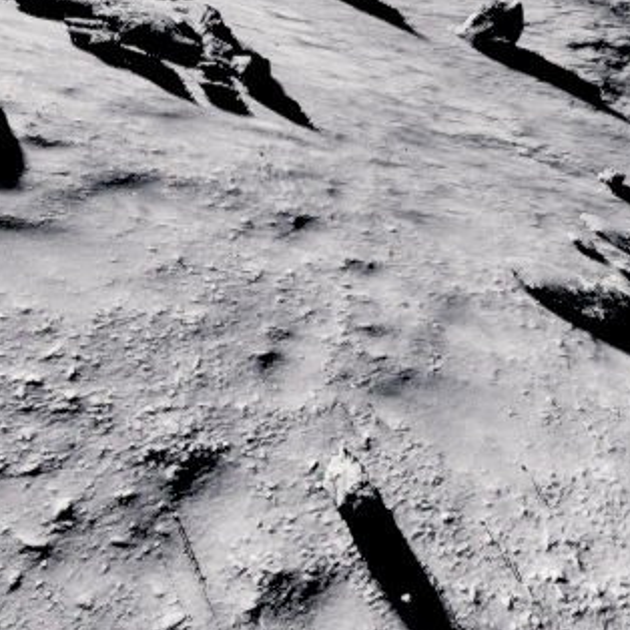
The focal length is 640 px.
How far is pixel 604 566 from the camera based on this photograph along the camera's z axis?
5308mm

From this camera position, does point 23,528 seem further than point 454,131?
No

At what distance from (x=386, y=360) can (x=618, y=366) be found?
11.3 ft

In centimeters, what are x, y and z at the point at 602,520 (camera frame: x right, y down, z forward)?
(245, 169, 570)

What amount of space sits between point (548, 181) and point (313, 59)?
284 inches

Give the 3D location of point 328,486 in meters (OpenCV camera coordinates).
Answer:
(0.10, 1.16, 4.77)

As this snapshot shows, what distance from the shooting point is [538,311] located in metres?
8.48

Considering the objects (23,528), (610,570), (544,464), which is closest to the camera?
(23,528)

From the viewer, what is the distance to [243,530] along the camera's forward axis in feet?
15.0

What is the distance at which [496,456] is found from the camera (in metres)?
5.92

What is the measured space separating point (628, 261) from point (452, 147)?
4.60 meters

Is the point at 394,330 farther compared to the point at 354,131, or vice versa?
the point at 354,131

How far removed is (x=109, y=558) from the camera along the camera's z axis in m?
4.12

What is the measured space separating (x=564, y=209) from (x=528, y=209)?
152 centimetres

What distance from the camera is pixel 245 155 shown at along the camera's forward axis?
9396 mm

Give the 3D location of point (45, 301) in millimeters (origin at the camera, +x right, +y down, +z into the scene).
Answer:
(-2226, -151, 5452)

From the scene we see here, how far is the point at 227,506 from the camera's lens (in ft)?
15.3

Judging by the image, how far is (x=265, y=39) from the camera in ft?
56.8

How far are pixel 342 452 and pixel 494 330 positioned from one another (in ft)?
11.1

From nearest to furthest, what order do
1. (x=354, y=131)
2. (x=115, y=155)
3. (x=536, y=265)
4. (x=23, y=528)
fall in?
(x=23, y=528), (x=115, y=155), (x=536, y=265), (x=354, y=131)

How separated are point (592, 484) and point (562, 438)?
52cm

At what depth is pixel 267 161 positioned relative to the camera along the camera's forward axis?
9.50 metres

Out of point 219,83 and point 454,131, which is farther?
point 454,131
